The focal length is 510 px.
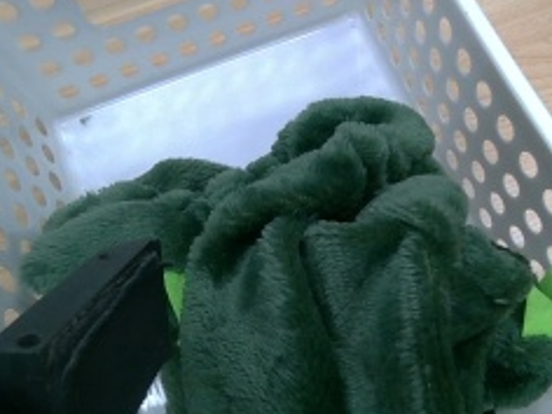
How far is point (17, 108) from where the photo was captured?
0.217 meters

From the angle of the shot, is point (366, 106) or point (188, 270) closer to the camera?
point (188, 270)

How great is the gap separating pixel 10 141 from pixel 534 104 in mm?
181

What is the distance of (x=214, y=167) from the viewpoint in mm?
201

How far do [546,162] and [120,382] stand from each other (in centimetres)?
12.8

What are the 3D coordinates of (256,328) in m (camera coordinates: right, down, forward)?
(-0.004, 0.027, 0.111)

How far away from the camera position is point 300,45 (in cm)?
24.9

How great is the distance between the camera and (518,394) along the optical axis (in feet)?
0.471

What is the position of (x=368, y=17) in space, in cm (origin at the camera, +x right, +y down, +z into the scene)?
(4.4, -8.9, 24.0)

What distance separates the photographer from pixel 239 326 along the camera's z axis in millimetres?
113

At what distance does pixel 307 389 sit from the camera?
0.100 meters

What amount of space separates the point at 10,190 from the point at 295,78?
0.426 feet

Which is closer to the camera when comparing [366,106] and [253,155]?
[366,106]

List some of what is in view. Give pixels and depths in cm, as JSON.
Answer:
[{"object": "cloth", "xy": [340, 235], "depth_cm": 11.2}]

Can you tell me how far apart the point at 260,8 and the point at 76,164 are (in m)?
0.108

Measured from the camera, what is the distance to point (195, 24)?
0.745 ft

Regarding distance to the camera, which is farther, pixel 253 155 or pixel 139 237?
pixel 253 155

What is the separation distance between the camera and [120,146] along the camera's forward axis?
9.42 inches
